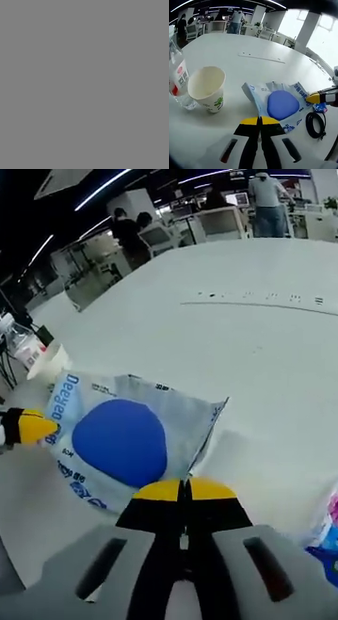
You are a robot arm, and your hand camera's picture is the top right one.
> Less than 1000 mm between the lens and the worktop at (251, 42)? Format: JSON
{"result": true}
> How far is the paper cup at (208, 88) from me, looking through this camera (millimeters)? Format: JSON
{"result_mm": 139}
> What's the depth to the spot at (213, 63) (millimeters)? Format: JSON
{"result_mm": 255}
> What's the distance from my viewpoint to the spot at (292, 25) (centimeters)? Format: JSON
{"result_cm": 247.4}
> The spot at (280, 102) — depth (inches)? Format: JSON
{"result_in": 6.0}
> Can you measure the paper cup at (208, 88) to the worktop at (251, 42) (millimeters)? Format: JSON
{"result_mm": 561}
